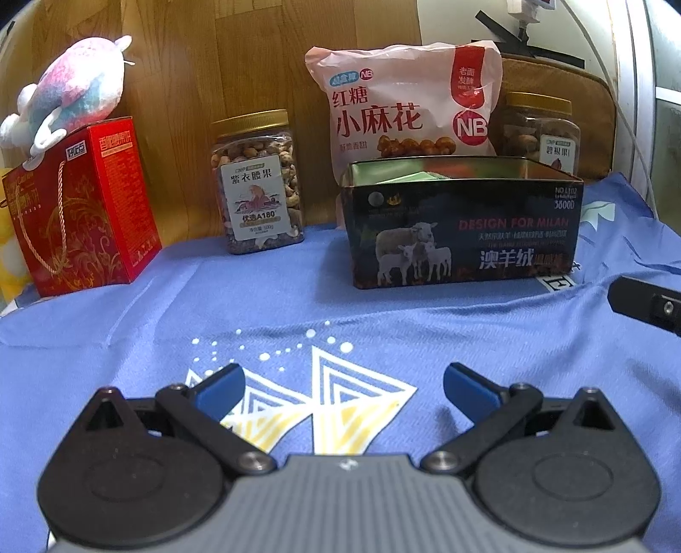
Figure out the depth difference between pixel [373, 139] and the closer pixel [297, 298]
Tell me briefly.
Looks like 0.069 m.

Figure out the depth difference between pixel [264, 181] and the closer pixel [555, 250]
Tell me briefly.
Looks like 0.081 m.

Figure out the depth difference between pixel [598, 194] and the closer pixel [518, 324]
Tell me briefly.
Looks like 0.181 m.

